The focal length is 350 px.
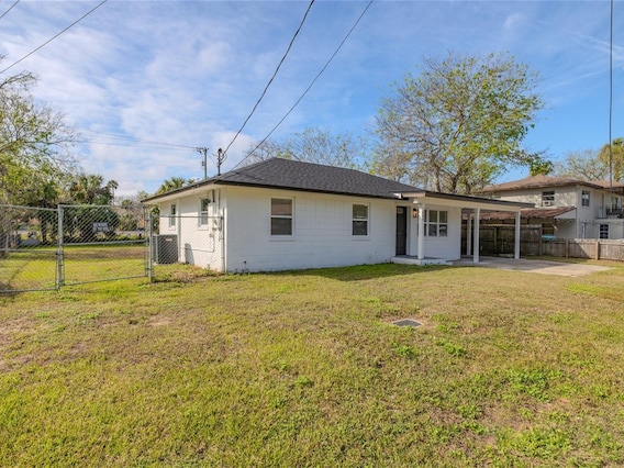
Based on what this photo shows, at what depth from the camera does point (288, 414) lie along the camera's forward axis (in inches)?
107

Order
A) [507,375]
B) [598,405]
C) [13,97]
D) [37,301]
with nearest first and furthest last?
[598,405]
[507,375]
[37,301]
[13,97]

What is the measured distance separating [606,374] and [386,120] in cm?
2185

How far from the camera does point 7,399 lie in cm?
287

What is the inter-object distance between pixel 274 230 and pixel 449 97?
16990 mm

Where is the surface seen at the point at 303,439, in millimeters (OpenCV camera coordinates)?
(-57, 1437, 2416)

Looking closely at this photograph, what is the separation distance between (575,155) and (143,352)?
1837 inches

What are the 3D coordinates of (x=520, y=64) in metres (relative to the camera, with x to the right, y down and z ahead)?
(12.60, -10.27, 20.76)

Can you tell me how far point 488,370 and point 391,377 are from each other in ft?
3.47

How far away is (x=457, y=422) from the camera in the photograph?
2.67 meters

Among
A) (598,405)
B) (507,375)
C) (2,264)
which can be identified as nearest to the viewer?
(598,405)

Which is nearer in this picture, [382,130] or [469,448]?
[469,448]

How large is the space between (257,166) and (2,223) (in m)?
12.9

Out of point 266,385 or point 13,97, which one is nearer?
point 266,385

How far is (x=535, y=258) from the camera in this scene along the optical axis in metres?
16.5

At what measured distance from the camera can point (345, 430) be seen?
2539mm

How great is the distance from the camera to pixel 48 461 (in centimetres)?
217

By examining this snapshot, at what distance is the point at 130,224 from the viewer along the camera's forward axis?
23615 millimetres

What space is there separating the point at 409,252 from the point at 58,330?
12.4 m

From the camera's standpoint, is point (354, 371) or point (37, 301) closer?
point (354, 371)

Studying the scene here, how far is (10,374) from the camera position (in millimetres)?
3339

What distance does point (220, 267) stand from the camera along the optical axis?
1002 centimetres

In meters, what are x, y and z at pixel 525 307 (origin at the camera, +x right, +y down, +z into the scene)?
(3.87, 1.32, 6.20)
